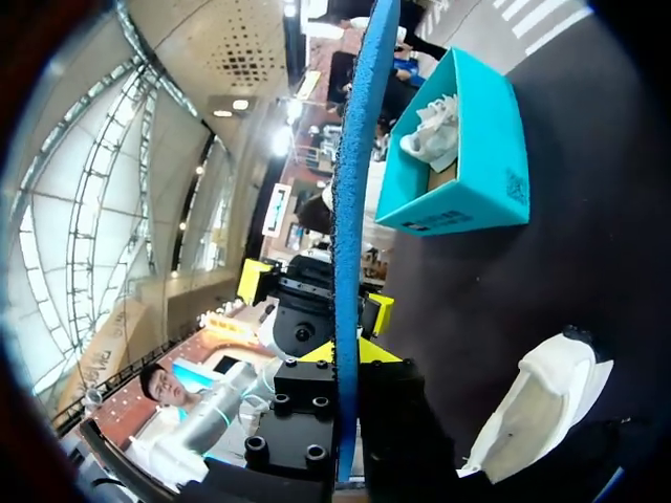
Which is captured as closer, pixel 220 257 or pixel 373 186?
pixel 373 186

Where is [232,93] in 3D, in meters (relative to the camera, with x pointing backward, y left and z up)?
(-4.098, 3.199, 4.444)

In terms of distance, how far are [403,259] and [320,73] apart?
6.168m

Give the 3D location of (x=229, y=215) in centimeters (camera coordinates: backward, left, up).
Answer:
(-592.8, 369.2, 129.4)

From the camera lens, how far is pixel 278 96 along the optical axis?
15.072 feet

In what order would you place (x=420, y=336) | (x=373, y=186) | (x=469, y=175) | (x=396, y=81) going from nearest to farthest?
1. (x=469, y=175)
2. (x=420, y=336)
3. (x=373, y=186)
4. (x=396, y=81)

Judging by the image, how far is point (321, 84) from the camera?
4502 millimetres

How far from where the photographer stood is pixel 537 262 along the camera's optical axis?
0.698ft

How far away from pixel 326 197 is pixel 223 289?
6.551 m

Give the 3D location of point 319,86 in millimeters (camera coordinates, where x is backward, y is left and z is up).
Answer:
(-4534, 827, 4555)

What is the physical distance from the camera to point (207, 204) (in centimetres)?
524.3

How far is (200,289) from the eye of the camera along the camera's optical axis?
17.457ft

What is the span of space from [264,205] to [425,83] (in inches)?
270.74

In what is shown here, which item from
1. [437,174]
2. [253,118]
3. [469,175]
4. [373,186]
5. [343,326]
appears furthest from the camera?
[253,118]

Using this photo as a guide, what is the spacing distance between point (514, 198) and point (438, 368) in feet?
1.085

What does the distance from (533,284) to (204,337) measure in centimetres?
543.8

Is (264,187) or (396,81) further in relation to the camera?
(264,187)

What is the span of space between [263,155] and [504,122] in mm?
6732

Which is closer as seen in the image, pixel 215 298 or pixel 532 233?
pixel 532 233

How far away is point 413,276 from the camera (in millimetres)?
588

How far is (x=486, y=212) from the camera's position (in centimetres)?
26.1

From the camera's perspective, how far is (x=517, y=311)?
0.231 m

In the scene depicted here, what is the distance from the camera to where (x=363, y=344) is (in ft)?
0.331
